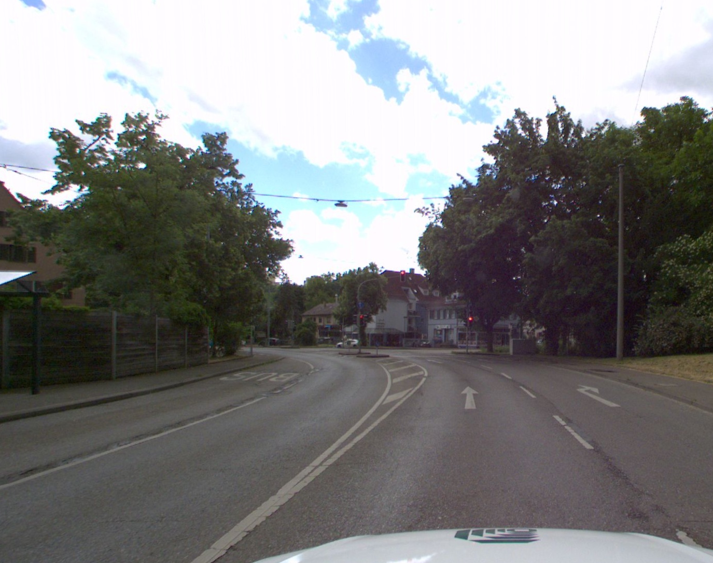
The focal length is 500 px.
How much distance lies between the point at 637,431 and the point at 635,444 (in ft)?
3.21

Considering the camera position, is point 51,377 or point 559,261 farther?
point 559,261

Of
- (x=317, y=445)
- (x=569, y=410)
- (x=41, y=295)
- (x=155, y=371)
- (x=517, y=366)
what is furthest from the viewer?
(x=517, y=366)

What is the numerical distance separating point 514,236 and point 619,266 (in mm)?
11091

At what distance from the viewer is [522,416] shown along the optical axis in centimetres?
897

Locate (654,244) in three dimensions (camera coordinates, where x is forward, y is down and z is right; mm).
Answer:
(27117, -2379, 17664)

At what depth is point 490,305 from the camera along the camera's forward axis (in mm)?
40210

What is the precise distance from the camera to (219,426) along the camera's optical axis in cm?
976

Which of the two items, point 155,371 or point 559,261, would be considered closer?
point 155,371

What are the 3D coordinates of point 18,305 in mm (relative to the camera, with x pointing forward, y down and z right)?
(15141, 709, -7996)

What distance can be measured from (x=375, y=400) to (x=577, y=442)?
6351 mm

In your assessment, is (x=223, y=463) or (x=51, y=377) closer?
(x=223, y=463)

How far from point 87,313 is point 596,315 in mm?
20919

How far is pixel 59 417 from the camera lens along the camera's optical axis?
36.3ft

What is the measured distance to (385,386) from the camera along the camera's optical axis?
51.7 ft

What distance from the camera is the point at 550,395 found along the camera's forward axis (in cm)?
1194

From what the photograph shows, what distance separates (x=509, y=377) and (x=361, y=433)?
36.8 ft

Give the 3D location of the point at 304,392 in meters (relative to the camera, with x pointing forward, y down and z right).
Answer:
(15.22, 3.19, -1.37)

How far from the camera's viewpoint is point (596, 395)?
11.4m

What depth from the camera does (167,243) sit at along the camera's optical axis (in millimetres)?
20425

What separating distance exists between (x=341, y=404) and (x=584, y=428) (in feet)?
20.3

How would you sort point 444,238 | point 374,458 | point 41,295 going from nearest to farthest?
point 374,458 < point 41,295 < point 444,238

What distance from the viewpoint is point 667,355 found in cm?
2159
